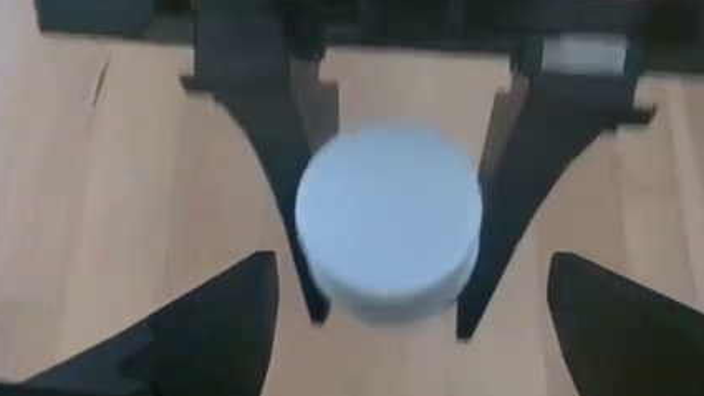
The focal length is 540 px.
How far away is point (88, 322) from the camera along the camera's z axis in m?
0.261

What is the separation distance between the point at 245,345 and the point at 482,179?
8.1 cm

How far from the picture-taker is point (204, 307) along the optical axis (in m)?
0.081

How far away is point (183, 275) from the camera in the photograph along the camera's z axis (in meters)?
0.269

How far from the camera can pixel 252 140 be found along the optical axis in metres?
0.138

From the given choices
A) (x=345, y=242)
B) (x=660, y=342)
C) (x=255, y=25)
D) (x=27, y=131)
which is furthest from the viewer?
(x=27, y=131)

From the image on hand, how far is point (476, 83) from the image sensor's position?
12.03 inches

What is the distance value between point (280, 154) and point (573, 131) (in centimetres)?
7.2

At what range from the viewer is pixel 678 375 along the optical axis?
69 millimetres

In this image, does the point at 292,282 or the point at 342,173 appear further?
the point at 292,282

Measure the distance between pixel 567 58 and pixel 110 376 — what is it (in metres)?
0.114

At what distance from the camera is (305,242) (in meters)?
0.107

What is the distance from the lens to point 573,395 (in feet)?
0.821

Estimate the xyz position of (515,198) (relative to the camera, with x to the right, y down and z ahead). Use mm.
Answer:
(42, 0, 136)

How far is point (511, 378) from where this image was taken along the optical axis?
25.3 cm

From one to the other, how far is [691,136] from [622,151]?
0.042 meters

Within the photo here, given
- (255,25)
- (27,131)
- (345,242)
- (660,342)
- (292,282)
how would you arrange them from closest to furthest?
1. (660,342)
2. (345,242)
3. (255,25)
4. (292,282)
5. (27,131)

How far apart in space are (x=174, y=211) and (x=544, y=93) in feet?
0.689

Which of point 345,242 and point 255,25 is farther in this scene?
point 255,25

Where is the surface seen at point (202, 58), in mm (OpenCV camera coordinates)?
(-35, -33, 128)

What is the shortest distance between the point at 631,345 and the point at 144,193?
0.255 meters

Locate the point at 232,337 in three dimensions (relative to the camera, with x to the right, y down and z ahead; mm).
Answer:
(-19, 22, 85)
